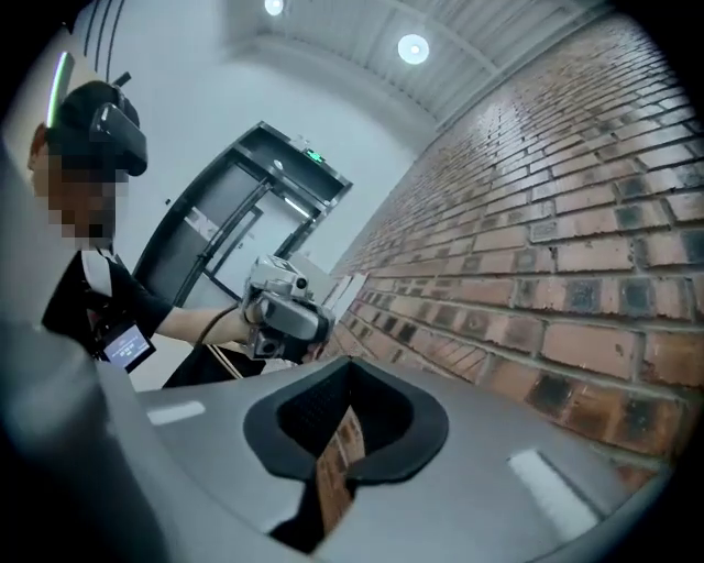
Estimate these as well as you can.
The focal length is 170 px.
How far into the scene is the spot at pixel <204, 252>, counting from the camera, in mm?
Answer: Looks like 1949 mm.
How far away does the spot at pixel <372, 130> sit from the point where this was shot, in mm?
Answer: I'd estimate 2384 mm.
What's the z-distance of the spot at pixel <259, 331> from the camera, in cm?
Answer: Around 20.3 cm.
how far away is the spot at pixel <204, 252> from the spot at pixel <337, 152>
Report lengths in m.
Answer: It comes to 2.558 m.
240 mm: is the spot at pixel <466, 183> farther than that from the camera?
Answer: yes
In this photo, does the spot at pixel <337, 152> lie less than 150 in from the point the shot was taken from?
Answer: yes
